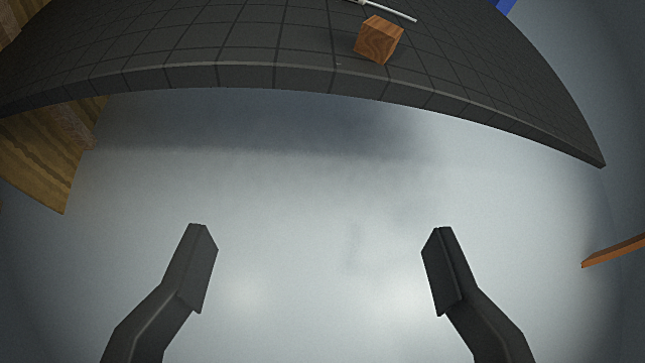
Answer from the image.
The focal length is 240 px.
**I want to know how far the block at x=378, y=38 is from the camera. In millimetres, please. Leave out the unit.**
174

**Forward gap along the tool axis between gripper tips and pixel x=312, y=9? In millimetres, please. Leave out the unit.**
243

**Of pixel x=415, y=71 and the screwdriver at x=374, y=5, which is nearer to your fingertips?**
pixel x=415, y=71

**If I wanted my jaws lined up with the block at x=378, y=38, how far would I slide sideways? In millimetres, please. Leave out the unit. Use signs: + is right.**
+49

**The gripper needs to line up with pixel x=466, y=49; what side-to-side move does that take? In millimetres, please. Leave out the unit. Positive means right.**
+215

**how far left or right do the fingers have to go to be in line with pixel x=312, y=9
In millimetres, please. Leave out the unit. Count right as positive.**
-10

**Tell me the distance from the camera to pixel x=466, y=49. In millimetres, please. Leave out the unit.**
269

